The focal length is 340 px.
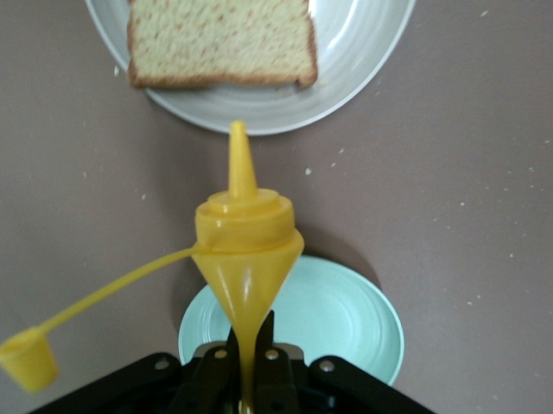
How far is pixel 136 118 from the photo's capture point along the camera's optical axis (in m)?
0.249

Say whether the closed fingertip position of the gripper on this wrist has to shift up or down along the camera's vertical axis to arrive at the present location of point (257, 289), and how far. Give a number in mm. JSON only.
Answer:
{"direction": "up", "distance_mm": 30}

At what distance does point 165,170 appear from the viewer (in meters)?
0.263

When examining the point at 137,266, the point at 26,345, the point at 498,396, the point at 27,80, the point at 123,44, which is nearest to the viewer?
the point at 26,345

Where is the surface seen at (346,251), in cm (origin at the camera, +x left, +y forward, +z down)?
(-5.8, 28.5, 3.7)

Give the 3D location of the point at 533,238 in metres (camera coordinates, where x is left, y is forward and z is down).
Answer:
(-0.214, 0.277, 0.025)

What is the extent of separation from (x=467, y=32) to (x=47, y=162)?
32.4 cm

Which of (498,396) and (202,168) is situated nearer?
(202,168)

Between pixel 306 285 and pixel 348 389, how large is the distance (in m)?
0.195

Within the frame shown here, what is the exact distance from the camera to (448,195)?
265mm

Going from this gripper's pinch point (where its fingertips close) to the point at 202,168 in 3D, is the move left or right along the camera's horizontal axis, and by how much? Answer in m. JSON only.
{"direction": "left", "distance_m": 0.049}

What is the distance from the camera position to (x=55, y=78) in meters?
0.240

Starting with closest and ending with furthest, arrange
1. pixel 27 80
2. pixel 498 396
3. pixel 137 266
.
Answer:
pixel 27 80 → pixel 137 266 → pixel 498 396

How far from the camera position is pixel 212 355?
11.6 cm

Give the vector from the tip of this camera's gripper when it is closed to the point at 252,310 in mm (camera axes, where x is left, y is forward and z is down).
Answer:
(-1, -40, -22)

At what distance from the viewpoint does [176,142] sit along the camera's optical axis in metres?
0.255

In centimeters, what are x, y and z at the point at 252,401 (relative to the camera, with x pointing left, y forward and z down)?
(0.9, 12.1, 7.0)

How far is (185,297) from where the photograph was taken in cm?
30.6

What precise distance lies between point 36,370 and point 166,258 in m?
0.171

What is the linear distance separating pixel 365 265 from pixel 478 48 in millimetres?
182

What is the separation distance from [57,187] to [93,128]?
62 mm

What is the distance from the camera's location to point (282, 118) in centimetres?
22.4

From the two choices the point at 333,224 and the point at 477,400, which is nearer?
the point at 333,224

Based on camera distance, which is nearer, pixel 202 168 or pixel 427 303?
pixel 202 168

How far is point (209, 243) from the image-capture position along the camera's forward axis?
124mm

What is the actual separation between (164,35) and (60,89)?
10.5cm

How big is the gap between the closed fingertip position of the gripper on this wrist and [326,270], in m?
0.126
